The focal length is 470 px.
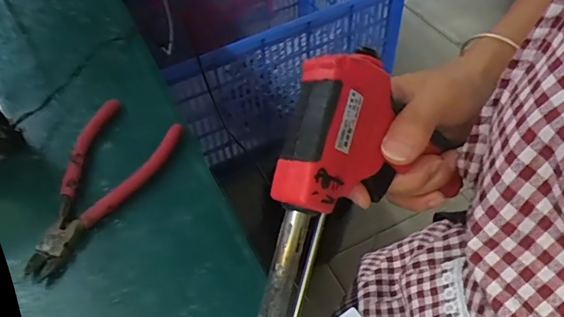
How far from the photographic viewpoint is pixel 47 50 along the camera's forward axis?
49.4 cm

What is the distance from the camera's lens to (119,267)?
0.328 m

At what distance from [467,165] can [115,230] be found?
0.809 feet

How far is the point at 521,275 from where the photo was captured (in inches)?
8.85

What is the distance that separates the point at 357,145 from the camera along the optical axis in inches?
9.89

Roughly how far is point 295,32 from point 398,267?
28.04 inches

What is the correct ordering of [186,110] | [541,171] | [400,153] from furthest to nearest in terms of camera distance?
[186,110], [400,153], [541,171]

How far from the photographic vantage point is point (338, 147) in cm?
24.0

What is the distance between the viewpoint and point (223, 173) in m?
1.198

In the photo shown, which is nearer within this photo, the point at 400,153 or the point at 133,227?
the point at 400,153

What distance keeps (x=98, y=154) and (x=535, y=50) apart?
0.329 meters

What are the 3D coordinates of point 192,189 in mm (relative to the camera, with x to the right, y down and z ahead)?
(-70, 24, 367)

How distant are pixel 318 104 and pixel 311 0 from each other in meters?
1.409

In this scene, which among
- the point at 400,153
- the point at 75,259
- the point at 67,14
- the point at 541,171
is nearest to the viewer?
the point at 541,171

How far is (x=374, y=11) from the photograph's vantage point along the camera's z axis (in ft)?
3.561

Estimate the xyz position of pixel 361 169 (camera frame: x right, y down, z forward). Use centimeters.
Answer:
(4.4, 0.6, 25.7)

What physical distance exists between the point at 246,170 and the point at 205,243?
0.888 metres

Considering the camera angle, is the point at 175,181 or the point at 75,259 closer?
the point at 75,259

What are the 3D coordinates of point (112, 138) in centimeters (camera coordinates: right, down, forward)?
(-14.6, -1.7, 40.4)

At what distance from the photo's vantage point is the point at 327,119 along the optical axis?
0.234 m

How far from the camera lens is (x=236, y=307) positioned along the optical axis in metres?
0.301

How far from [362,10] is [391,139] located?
87.4cm

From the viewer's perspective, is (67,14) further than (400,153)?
Yes
